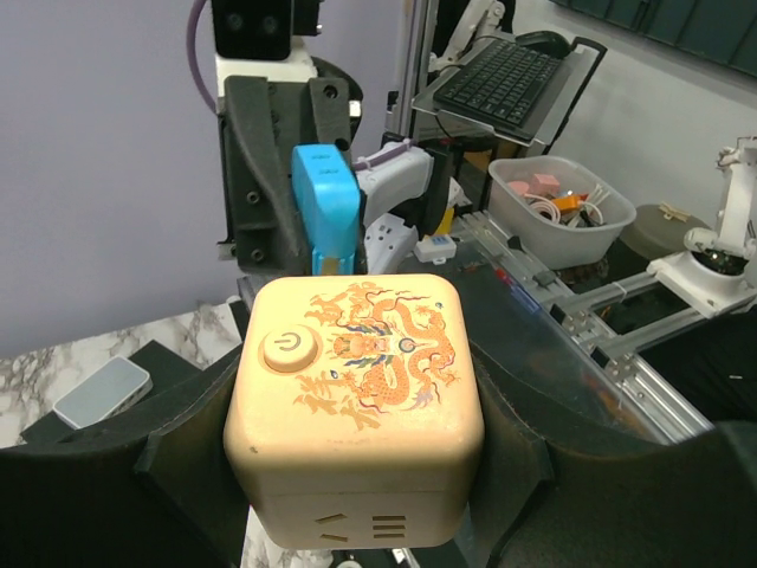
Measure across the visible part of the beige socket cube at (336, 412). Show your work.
True size ≈ 5.4 cm
Edges: (229, 415), (479, 409)
Size in pixels = sqrt((479 - 229)^2 + (415 - 409)^2) = 250 px
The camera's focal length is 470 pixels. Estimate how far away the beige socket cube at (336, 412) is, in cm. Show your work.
Depth = focal length * true size / size in pixels = 470 * 5.4 / 250 = 10.2 cm
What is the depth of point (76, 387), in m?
0.61
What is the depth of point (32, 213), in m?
0.61
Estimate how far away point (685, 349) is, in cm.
86.5
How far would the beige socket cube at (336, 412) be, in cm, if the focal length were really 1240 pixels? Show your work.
Depth = focal length * true size / size in pixels = 1240 * 5.4 / 250 = 26.8 cm
